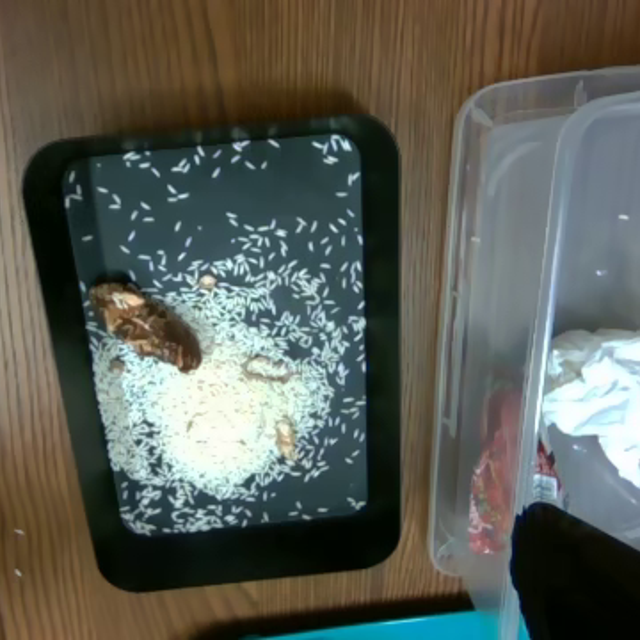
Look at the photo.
Query: After flipping this image so left swaps with right, is the tissue on the right or left?
a: right b: left
Result: b
Query: Turning the camera which way, left or right, would succeed in moving the tissue toward the centre of the frame?
a: left b: right
Result: b
